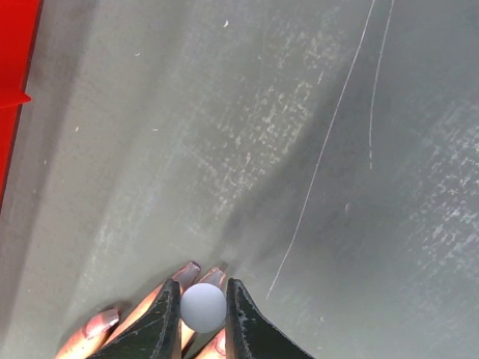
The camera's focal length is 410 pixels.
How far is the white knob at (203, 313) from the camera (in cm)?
13.1
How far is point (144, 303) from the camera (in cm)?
19.4
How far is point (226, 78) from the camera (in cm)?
14.6
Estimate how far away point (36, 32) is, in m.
0.17
